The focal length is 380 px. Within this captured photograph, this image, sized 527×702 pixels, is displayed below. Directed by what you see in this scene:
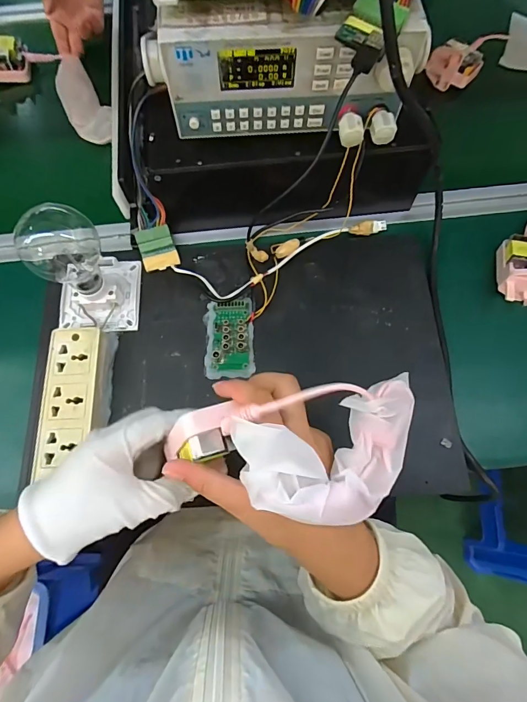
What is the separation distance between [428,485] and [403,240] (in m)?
0.282

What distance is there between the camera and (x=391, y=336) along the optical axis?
425 millimetres

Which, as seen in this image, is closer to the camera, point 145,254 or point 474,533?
point 145,254

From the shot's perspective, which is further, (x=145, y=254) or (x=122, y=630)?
(x=145, y=254)

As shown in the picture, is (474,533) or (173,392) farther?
(474,533)

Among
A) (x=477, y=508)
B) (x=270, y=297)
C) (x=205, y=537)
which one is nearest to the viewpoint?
(x=270, y=297)

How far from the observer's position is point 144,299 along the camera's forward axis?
0.444 metres

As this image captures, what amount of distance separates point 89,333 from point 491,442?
17.29 inches

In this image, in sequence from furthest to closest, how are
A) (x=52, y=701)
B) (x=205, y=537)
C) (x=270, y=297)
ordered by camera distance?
(x=205, y=537) → (x=270, y=297) → (x=52, y=701)

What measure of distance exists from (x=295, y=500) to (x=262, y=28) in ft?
1.163

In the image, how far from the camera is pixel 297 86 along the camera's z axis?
0.338 metres

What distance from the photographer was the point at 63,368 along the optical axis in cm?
38.6

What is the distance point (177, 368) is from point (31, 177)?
4.788 ft

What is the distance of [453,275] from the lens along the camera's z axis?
1.524 feet

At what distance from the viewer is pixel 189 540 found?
47.1 centimetres

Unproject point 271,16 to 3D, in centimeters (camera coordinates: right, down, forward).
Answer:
(0.6, -26.5, 30.3)

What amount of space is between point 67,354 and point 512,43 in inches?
30.42

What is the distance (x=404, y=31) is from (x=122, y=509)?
16.56 inches

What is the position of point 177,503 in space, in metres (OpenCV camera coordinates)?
(-0.062, 0.111, 0.276)

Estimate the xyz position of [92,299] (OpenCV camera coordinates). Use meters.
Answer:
(-0.186, -0.056, 0.417)

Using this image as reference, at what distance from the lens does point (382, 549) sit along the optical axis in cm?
29.4

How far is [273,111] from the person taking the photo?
1.169ft

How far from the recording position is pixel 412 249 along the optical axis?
0.461 m
